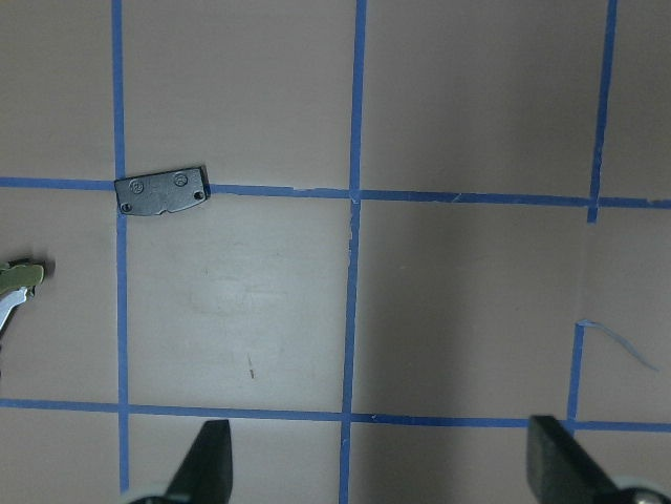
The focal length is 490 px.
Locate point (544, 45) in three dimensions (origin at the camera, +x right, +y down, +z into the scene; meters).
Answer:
(0.202, -0.204, 0.476)

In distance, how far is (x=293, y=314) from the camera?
512 mm

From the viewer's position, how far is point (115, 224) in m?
0.502

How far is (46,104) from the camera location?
0.488 meters

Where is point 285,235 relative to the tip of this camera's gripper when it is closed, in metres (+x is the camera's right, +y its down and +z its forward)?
(-0.067, -0.076, 0.342)

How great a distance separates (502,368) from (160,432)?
0.375 metres

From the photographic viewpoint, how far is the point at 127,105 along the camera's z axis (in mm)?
488

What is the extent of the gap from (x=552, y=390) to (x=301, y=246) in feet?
1.008

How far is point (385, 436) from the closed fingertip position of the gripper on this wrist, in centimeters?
39.4

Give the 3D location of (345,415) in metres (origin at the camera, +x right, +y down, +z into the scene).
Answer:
(0.008, 0.174, 0.524)

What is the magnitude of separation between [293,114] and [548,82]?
0.839 feet

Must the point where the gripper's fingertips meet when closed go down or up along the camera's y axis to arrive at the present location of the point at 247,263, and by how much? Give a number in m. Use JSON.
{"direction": "up", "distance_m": 0.048}

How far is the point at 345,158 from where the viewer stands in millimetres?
492

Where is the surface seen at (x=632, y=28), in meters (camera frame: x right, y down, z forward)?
(0.288, -0.220, 0.474)

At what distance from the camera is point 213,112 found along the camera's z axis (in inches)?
19.20

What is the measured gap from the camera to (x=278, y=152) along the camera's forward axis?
0.492 meters

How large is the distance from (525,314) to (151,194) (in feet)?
1.324

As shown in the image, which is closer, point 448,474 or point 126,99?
point 126,99

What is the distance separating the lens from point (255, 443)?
1.737 ft

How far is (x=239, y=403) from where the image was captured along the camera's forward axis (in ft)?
1.720

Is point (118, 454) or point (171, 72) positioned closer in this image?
point (171, 72)

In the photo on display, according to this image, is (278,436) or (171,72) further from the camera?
(278,436)

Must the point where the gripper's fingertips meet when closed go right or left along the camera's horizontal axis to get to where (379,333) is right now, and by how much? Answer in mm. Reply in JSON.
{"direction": "right", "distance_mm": 30}

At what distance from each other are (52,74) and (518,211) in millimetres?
489

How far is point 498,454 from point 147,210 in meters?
0.452
